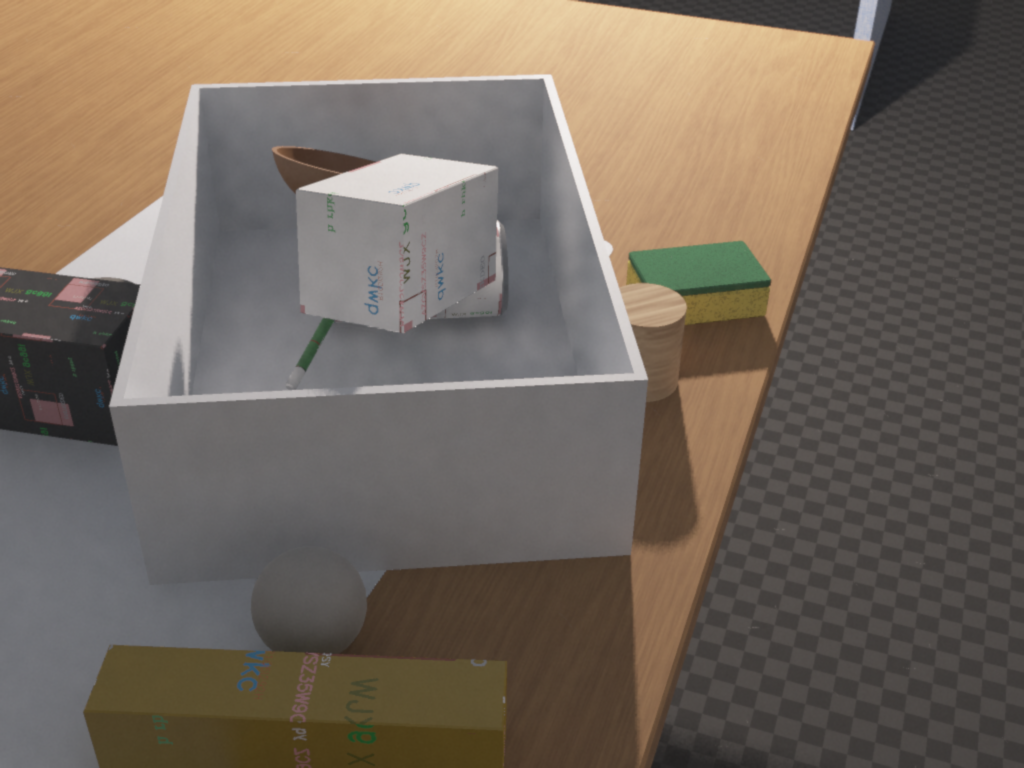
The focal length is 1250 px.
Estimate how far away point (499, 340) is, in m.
0.848
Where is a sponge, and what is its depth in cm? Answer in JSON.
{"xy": [706, 279], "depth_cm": 86.3}
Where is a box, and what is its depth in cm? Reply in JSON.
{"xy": [396, 240], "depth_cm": 68.1}
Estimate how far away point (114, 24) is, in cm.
131.6
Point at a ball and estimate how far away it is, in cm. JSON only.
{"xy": [309, 602], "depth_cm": 59.0}
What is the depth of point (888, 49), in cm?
307.1
